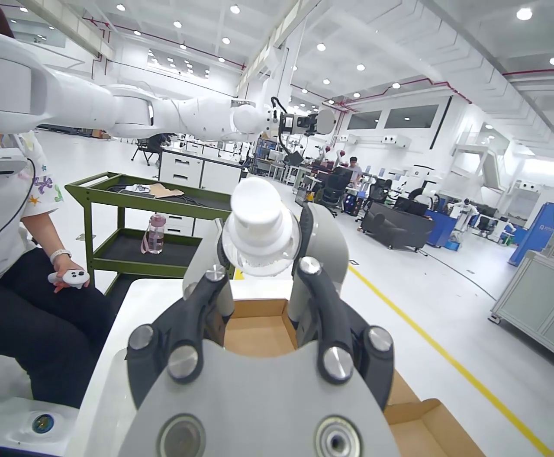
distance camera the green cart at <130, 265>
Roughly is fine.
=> Depth: 89 cm.
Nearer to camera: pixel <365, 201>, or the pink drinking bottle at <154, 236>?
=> Looks like the pink drinking bottle at <154, 236>.
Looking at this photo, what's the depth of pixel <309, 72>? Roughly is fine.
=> I'd say 534 cm.
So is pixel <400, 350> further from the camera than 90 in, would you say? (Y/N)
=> N
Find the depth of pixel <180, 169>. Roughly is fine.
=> 167 cm, roughly.
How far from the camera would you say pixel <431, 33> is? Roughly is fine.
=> Pixel <431, 33> sits about 228 cm away.
